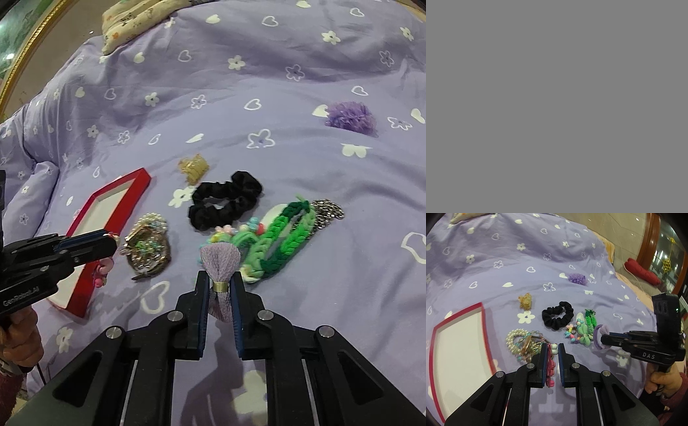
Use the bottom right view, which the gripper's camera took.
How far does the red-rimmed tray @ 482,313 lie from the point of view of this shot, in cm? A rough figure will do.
Depth: 21 cm.
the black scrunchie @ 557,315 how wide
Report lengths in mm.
55 mm, roughly.
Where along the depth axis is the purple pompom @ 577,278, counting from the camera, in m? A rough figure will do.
0.37 m.
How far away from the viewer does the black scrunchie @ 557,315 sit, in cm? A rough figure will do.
Maybe 26 cm.
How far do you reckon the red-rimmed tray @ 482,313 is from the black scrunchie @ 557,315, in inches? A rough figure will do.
Around 8 in.
